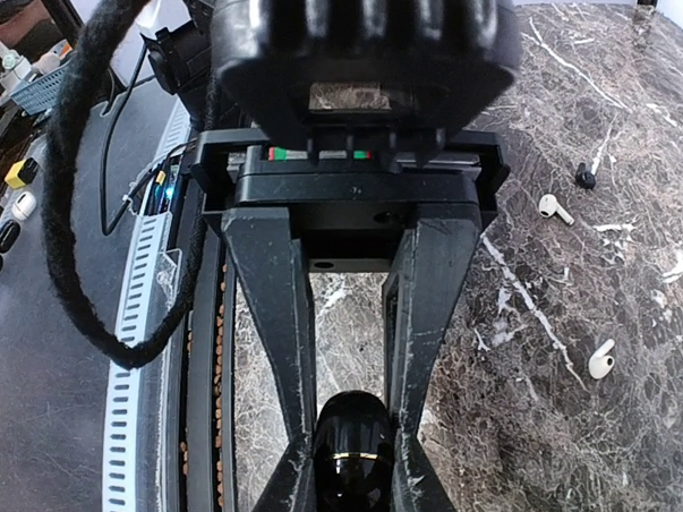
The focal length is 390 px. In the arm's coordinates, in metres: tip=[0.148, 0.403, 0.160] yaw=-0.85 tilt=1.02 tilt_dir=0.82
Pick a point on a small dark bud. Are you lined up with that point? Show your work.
Small dark bud: pixel (585, 176)
Going straight down, the gripper lands at: (352, 450)
Gap right in the image: about 0.180 m
Gap up in the image: about 0.204 m
Image right, in the arm's axes = (cos(yaw), sin(yaw)) = (cos(-0.85), sin(-0.85)) = (0.660, -0.751)
Image up, in the arm's axes = (-sin(yaw), cos(yaw)) = (0.751, 0.660)
Move = gap right * image right + gap up * image up = 0.180 * (0.660, -0.751) + 0.204 * (0.751, 0.660) = (0.272, -0.001) m
Target = tip + move = (0.148, 0.403) + (0.272, -0.001) = (0.420, 0.402) m
Distance to move = sqrt(0.272^2 + (-0.001)^2) = 0.272 m
Lined up (within 0.02 m)? 0.272 >= 0.02, so no
